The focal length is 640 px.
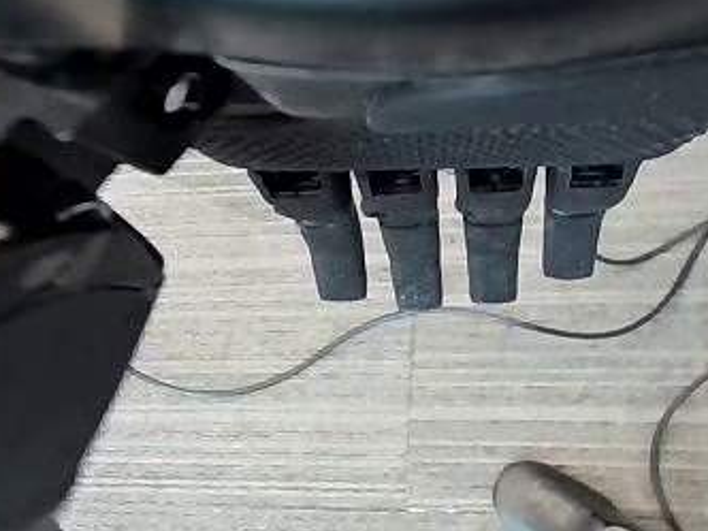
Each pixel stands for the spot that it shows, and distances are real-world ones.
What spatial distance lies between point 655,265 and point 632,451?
0.592ft

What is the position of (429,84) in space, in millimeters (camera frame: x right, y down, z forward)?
(8, -19, 66)

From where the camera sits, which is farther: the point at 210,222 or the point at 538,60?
the point at 210,222

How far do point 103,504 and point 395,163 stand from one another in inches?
30.18

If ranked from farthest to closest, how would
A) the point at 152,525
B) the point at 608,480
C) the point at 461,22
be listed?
1. the point at 152,525
2. the point at 608,480
3. the point at 461,22

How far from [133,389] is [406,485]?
0.322 meters

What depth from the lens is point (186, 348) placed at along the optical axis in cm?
75.8

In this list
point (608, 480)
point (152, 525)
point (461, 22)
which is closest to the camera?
point (461, 22)

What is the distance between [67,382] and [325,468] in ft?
2.113

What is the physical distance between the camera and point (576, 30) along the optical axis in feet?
0.187

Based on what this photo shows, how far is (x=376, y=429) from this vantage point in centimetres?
68.1

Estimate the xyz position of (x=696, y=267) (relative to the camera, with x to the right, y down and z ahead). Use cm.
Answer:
(33.8, 0.4, 60.0)

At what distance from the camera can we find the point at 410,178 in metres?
0.123

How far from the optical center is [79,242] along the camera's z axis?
0.077 meters

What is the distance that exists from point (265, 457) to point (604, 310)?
382mm

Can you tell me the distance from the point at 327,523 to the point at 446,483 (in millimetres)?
129

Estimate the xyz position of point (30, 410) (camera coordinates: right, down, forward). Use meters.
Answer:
(-0.032, 0.015, 0.073)

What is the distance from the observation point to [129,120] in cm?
6.7

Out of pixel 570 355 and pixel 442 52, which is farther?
pixel 570 355

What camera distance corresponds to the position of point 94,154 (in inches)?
2.92

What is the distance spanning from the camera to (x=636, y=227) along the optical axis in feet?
2.047

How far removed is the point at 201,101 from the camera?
0.067m
